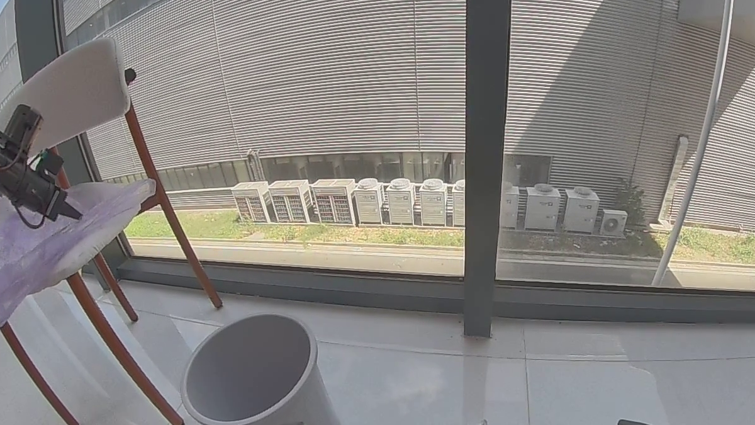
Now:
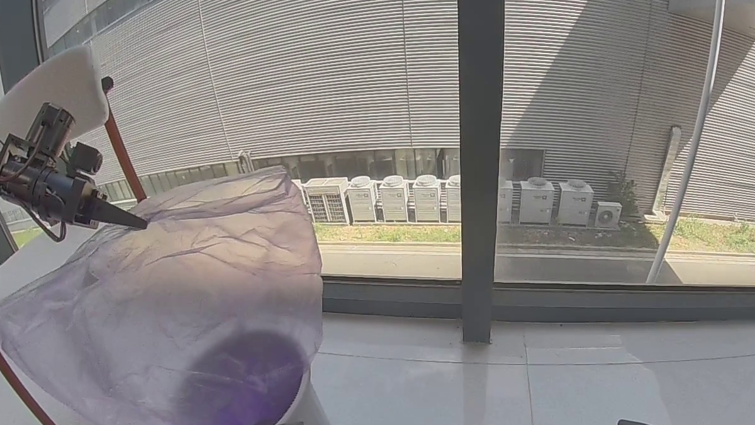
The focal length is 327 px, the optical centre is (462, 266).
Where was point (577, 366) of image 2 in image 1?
[575, 366]
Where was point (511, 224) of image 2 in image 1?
[516, 229]
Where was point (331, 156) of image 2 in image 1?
[339, 157]
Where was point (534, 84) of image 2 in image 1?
[542, 91]
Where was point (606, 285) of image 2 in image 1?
[607, 288]
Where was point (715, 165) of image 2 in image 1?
[721, 176]
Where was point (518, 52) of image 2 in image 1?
[526, 58]
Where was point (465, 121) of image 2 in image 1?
[471, 125]
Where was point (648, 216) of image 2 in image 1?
[653, 225]
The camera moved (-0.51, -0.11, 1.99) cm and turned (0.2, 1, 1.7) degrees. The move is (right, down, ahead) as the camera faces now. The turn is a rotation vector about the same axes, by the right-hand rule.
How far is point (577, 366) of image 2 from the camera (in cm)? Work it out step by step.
Match in image 1: (575, 366)
Lens distortion: small
Corrected for the turn = (575, 366) rotated by (-0.2, -1, -1.7) degrees = (572, 363)
Shift in x = 572 − 577 = -5 px, too small to triangulate
Depth ≈ 67.8 cm
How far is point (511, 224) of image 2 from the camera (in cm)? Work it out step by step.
Match in image 1: (516, 229)
Lens distortion: small
Corrected for the turn = (516, 229) rotated by (-0.2, -1, -1.7) degrees = (509, 229)
Shift in y = 229 − 224 = 5 px, too small to triangulate
Depth ≈ 77.6 cm
